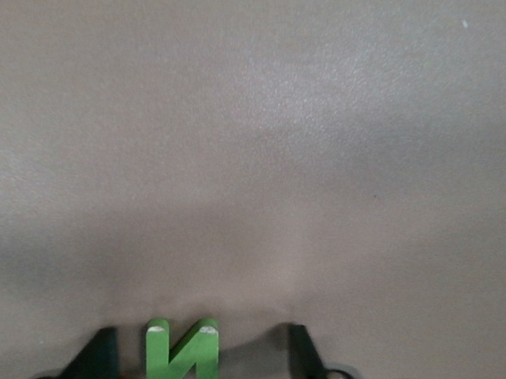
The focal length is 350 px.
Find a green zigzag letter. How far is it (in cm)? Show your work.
Location: (167, 366)
Edge pixels: (146, 359), (217, 359)
Size in pixels = 217 - 146 = 71 px
True size ~ 2.9 cm
Depth = focal length * true size / size in pixels = 350 * 2.9 / 71 = 14.3 cm
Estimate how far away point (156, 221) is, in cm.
14.5
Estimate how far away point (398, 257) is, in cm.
15.3
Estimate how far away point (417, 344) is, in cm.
15.8
